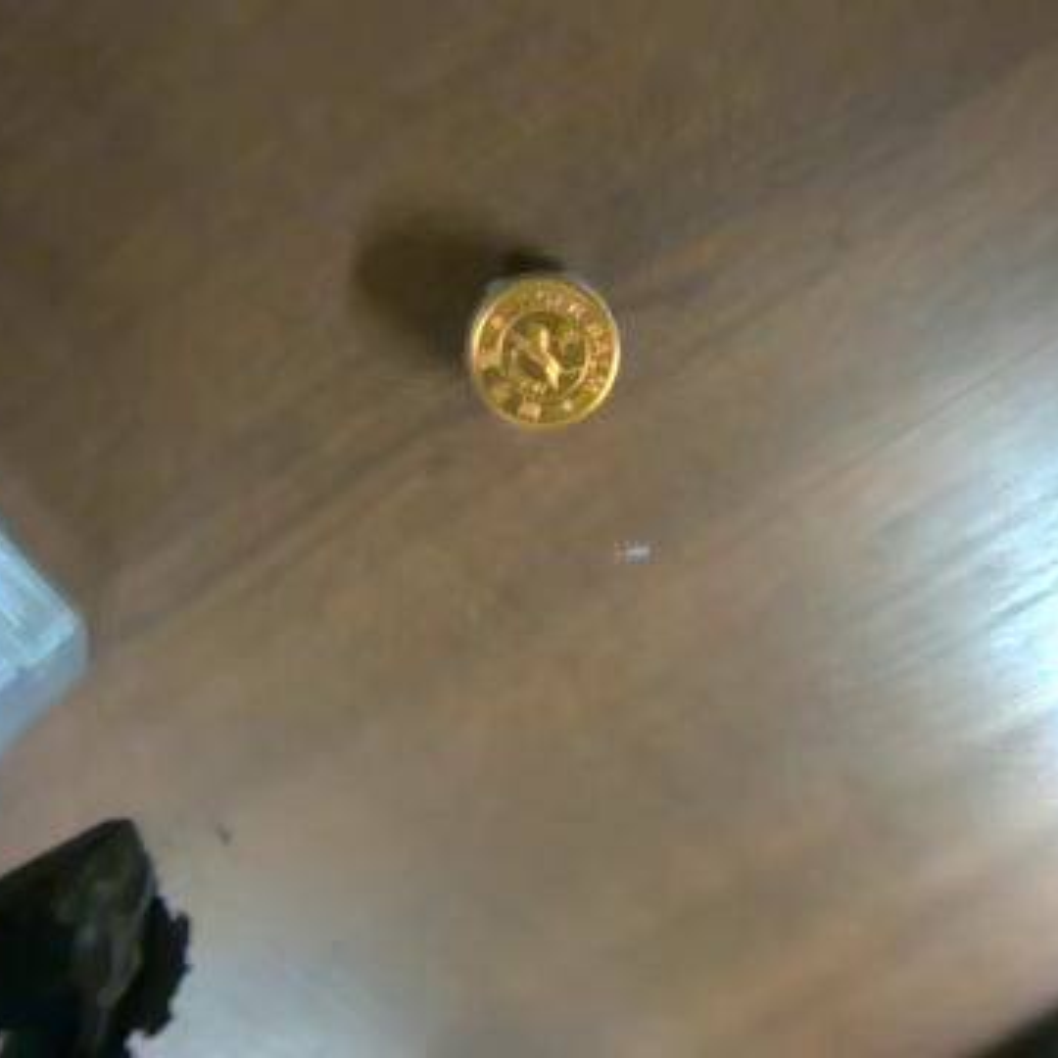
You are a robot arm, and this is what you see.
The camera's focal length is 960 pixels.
Edge to edge, how wide is the small gold-capped jar?
(a) 0.219 metres
(b) 0.123 metres
(c) 0.069 metres
(d) 0.039 metres
=> (d)
Estimate how far from the lens the small gold-capped jar is.
(a) 0.244 metres
(b) 0.116 metres
(c) 0.513 metres
(d) 1.077 metres
=> (a)
